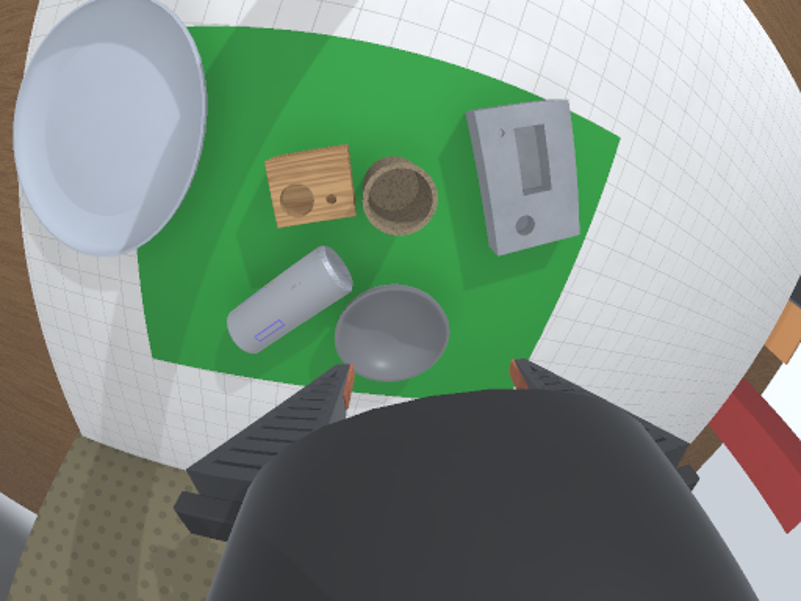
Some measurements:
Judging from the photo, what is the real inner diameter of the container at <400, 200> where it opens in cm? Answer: 5.1 cm.
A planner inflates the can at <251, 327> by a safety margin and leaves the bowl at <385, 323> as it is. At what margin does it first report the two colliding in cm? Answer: 0.9 cm.
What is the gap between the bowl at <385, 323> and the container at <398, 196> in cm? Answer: 6.3 cm.
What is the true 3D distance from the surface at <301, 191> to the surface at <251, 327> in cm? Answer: 14.0 cm.
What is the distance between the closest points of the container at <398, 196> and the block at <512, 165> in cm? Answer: 5.6 cm.
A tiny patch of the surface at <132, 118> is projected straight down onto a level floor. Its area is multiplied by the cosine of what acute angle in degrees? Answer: 0°.
